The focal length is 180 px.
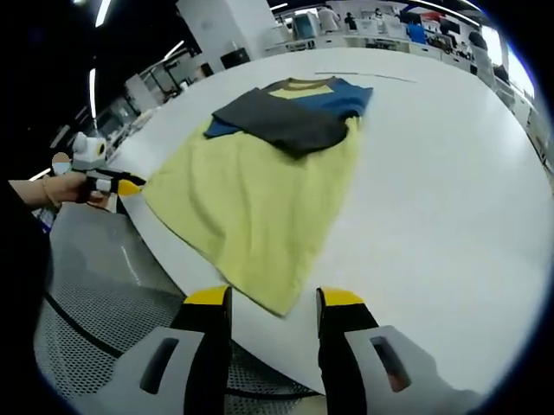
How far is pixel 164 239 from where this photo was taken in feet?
0.694

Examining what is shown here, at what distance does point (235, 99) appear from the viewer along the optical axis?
0.389 meters

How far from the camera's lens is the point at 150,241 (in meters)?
0.221

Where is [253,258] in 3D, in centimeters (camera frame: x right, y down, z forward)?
(-1.8, 4.3, 15.4)

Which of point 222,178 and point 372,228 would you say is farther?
point 222,178

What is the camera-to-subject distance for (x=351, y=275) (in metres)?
0.122

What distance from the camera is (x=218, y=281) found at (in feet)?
0.506

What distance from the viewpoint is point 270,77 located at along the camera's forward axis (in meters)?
0.509

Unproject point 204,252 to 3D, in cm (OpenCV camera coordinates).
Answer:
(-7.1, 4.5, 17.8)

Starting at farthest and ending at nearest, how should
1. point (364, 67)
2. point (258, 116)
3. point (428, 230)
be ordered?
1. point (364, 67)
2. point (258, 116)
3. point (428, 230)

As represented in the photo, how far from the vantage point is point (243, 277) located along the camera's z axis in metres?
0.146

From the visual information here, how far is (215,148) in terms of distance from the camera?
0.293 metres

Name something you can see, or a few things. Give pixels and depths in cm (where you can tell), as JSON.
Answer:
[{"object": "dark grey sleeve", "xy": [281, 121], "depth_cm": 26.2}, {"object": "blue chest", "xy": [342, 97], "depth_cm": 26.0}, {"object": "white table", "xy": [450, 173]}]

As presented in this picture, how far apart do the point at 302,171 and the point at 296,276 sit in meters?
0.111

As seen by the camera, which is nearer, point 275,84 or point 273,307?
point 273,307

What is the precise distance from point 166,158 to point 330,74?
0.474m

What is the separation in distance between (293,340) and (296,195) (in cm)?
12.9

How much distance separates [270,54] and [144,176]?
2975 millimetres
